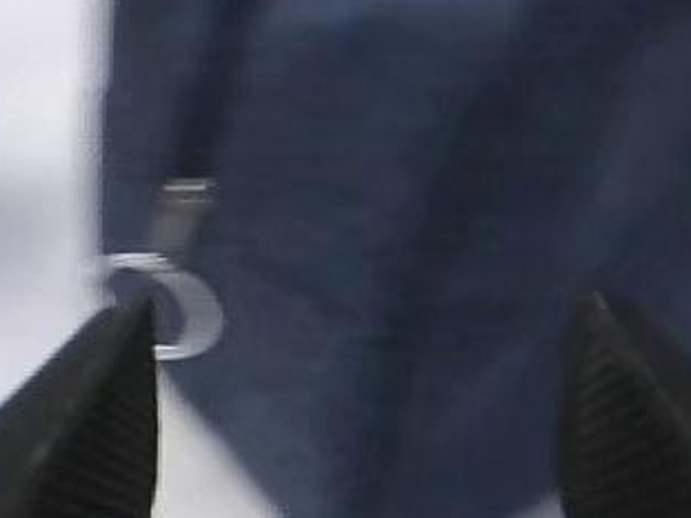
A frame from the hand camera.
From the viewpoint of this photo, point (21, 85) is 39 cm away.
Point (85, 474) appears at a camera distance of 10 cm.
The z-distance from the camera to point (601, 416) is 11 cm.
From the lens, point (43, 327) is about 32 cm away.
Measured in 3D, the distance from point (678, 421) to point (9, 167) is 31 cm.
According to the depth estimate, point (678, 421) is 9 cm from the camera.
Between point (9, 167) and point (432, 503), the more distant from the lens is point (9, 167).
